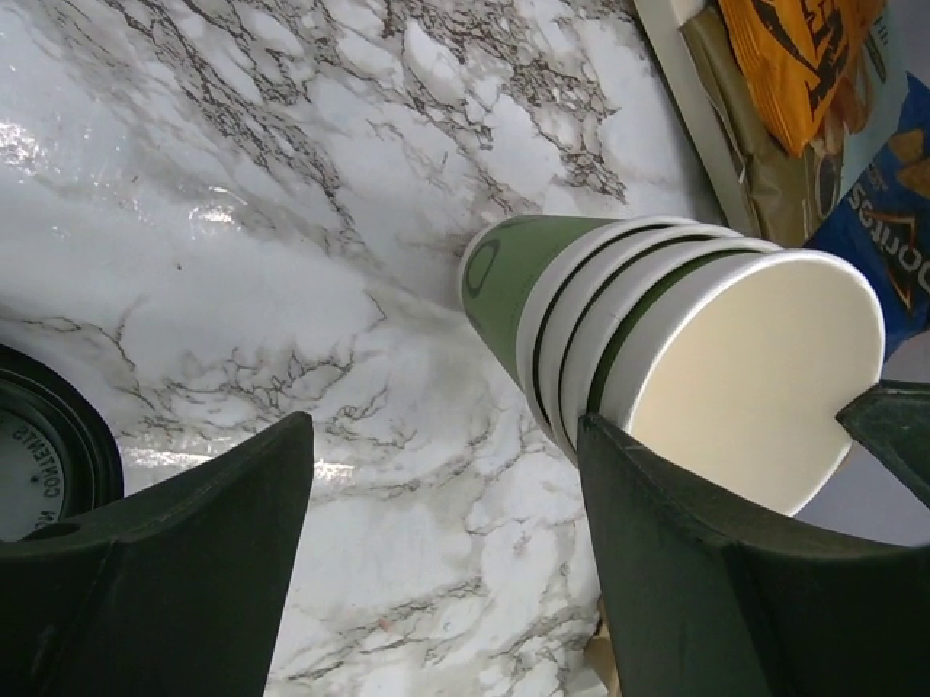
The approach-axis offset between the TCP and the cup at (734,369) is 0.027 metres.
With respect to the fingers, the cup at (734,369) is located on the right.
